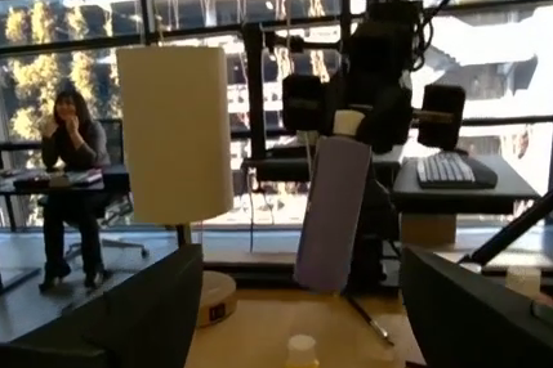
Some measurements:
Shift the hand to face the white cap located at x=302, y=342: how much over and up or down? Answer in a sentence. Relative to where the gripper currently aims, the white cap located at x=302, y=342 lies 2.9 cm to the right and 22.8 cm down.
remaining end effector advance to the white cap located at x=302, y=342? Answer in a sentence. Along the gripper's pointing direction, the white cap located at x=302, y=342 lies ahead of the fingertips by 24.0 cm.
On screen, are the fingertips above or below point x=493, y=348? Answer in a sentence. The fingertips appear above point x=493, y=348 in the shot.
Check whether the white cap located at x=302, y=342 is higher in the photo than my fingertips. No.
